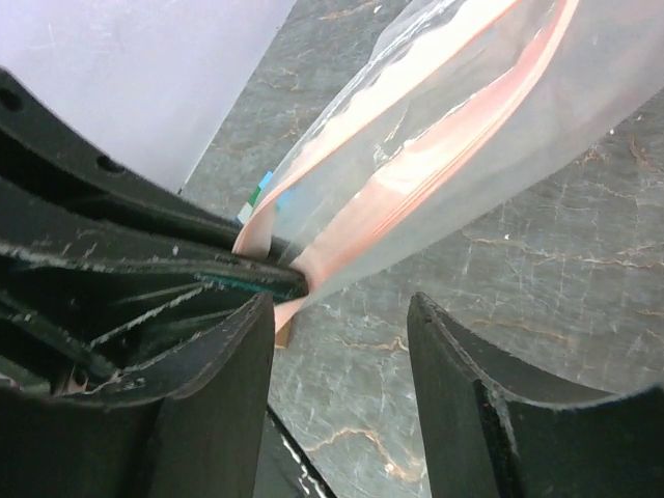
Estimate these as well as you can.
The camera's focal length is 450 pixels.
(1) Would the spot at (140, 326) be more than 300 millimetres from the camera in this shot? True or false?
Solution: false
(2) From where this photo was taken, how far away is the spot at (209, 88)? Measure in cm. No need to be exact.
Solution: about 68 centimetres
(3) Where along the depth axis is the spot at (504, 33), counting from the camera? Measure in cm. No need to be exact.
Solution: about 10 centimetres
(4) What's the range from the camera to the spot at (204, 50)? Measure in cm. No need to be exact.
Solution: about 66 centimetres
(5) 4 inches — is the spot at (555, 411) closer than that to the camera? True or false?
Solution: true
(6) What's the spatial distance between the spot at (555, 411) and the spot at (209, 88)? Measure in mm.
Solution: about 717 millimetres
